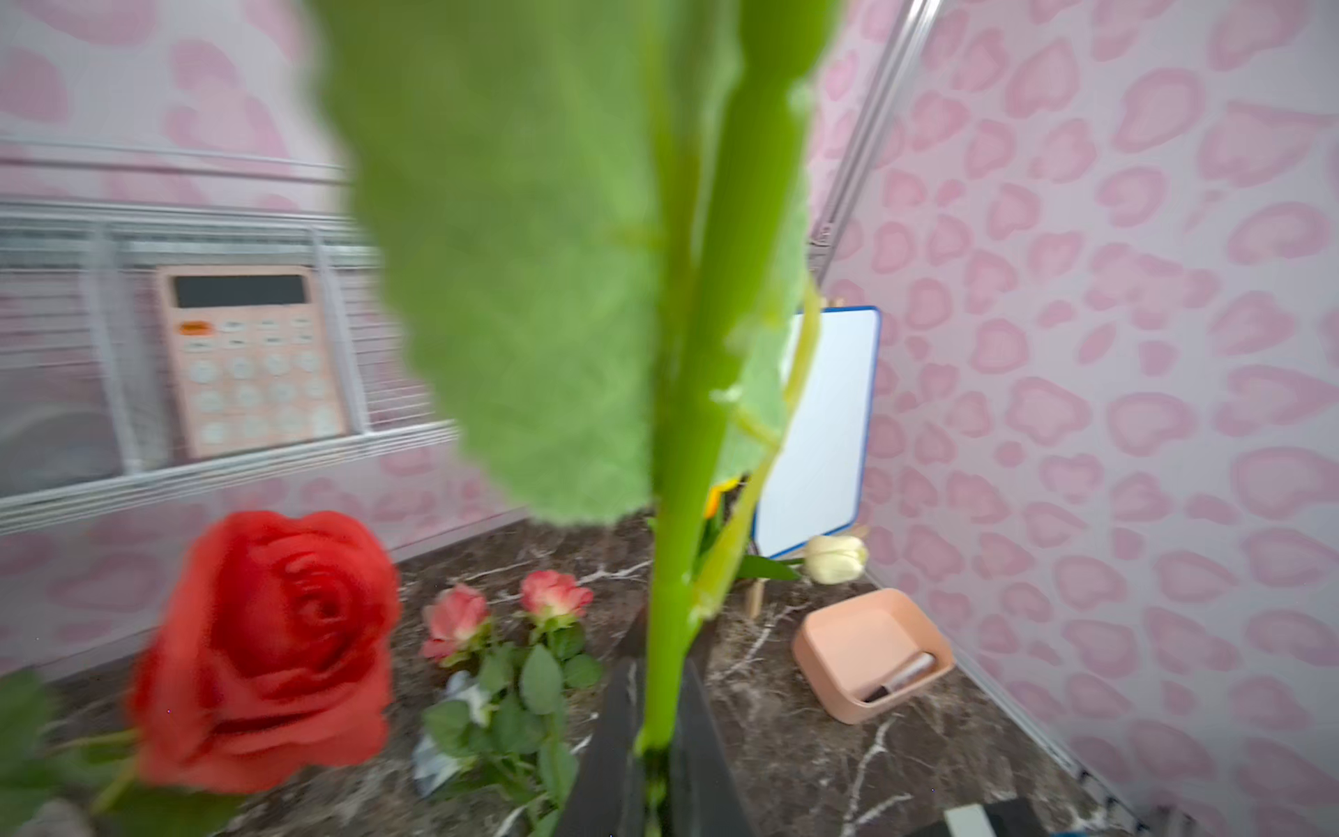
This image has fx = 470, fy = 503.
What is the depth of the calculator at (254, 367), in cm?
30.1
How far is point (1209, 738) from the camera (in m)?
0.552
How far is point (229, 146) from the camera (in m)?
0.328
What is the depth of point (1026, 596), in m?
0.675
